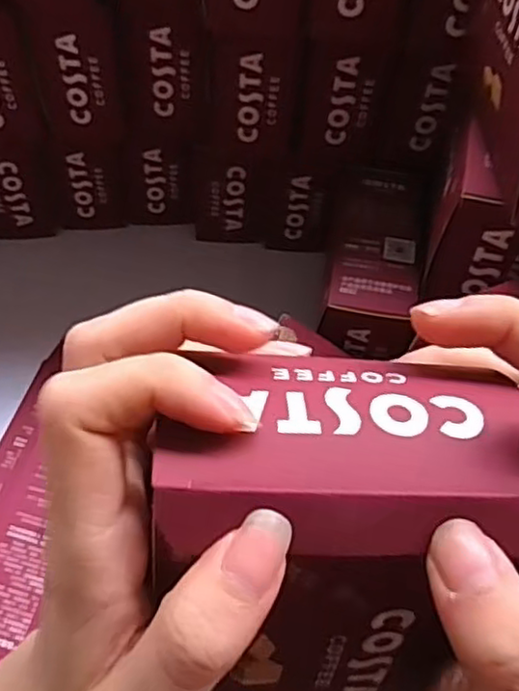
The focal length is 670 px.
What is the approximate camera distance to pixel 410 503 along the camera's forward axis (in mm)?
145

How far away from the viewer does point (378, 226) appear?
424 mm

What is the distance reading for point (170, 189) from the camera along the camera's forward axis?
50.5 centimetres

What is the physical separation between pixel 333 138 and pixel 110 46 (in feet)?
0.489

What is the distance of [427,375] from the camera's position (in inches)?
6.74

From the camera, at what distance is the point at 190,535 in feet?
0.461

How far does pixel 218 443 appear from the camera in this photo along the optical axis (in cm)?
14.7

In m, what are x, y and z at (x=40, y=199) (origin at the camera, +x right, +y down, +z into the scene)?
(-0.163, -0.108, 0.490)

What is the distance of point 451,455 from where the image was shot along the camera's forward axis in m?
0.151

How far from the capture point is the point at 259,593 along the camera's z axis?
0.451 ft

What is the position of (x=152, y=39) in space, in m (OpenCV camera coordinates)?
(-0.065, -0.185, 0.406)

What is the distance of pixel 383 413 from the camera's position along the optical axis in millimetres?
157

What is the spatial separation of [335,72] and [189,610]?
0.348 meters

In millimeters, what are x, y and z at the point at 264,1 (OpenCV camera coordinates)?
(2, -181, 357)

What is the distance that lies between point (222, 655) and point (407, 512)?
4.8 cm
